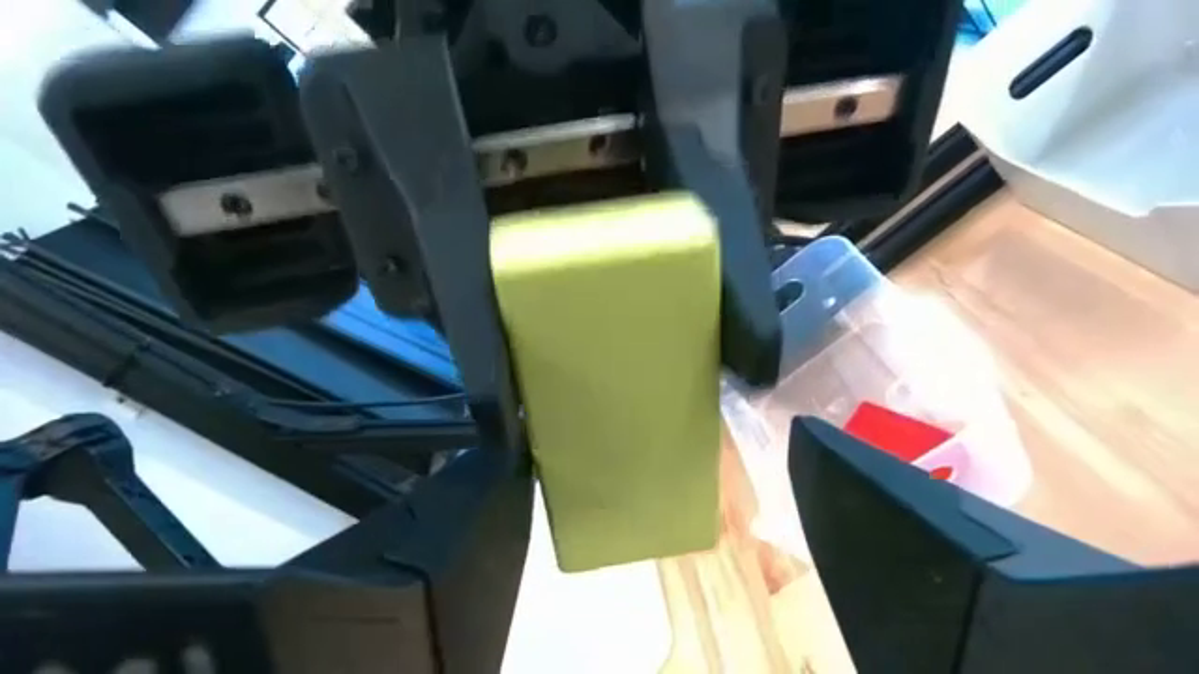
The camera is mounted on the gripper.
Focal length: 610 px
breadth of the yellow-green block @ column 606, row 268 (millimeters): 31
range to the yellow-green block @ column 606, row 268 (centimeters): 8.8
